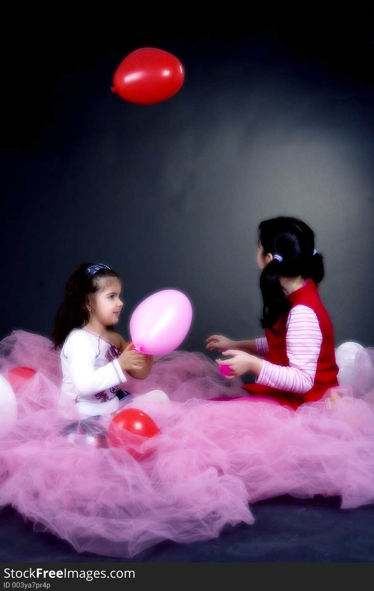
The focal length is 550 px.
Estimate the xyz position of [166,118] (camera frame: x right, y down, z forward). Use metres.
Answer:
(-0.12, -1.07, 3.35)

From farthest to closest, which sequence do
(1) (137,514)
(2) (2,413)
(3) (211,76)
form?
(3) (211,76) → (2) (2,413) → (1) (137,514)

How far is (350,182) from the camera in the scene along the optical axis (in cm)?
338

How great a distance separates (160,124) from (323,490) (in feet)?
7.98

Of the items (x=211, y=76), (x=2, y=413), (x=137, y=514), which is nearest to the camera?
(x=137, y=514)

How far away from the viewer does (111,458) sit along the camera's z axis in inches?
61.8

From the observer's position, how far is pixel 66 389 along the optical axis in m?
2.04

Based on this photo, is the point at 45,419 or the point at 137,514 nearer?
the point at 137,514

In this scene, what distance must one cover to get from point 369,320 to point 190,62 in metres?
1.89

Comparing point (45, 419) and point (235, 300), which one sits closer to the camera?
point (45, 419)

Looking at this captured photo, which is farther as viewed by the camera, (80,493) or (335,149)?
(335,149)

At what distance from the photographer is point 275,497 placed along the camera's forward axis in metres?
1.64

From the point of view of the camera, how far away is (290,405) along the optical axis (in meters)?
2.00

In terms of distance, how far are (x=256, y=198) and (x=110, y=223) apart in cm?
90

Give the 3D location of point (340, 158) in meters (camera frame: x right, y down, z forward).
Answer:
(0.93, -0.83, 3.37)

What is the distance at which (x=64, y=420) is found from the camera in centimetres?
184

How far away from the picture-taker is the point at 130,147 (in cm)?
335

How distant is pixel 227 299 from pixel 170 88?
139 centimetres

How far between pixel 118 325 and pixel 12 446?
1.67 metres

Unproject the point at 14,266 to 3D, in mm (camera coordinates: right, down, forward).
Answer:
(-1032, -173, 3322)

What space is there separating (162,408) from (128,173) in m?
1.86

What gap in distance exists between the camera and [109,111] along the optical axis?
3.32 meters

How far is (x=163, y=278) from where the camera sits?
11.0ft
